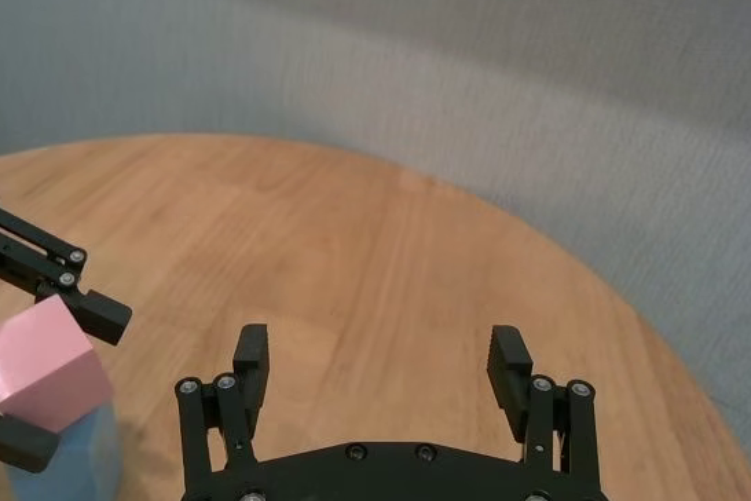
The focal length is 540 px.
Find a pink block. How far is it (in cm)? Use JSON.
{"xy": [43, 372], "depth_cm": 16.8}
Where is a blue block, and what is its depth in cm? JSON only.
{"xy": [73, 493], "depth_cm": 20.3}
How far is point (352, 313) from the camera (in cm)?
35.2
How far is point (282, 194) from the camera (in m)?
0.466
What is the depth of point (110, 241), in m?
0.383
